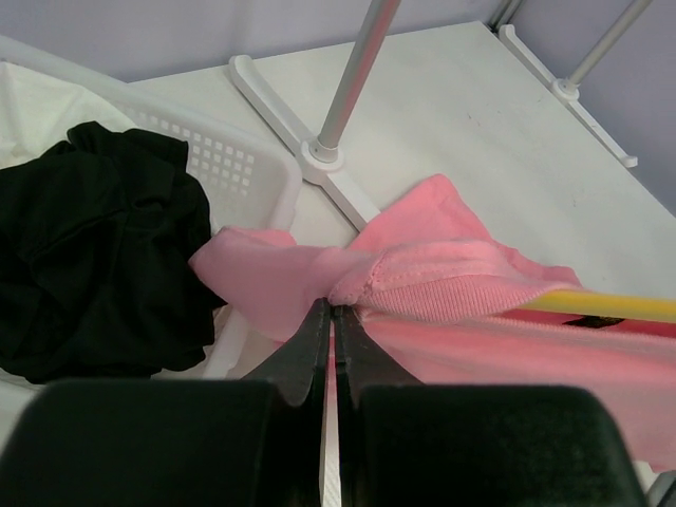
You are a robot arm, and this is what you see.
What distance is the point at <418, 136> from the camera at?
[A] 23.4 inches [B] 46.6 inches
[A]
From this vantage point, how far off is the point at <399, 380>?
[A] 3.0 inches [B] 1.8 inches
[A]
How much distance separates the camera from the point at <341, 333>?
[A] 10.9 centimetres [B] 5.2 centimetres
[A]
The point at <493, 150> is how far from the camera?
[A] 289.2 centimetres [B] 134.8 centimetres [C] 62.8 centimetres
[C]
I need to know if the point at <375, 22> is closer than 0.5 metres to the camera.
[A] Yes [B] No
[A]
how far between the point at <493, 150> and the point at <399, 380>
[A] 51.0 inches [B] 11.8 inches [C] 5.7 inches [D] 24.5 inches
[D]
